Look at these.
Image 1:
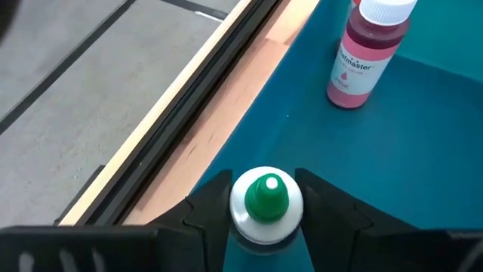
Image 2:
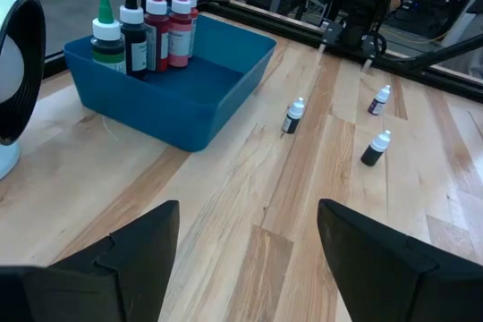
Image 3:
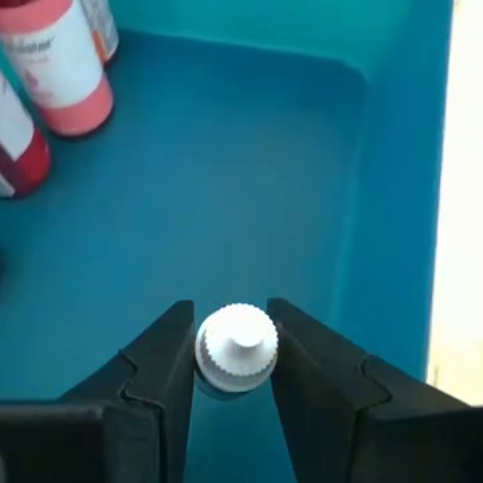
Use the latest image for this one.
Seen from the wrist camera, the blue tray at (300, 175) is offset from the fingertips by 3.5 cm to the right.
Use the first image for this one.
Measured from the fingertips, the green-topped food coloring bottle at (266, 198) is 3.1 cm away.
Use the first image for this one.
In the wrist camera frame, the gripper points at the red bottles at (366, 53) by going up.
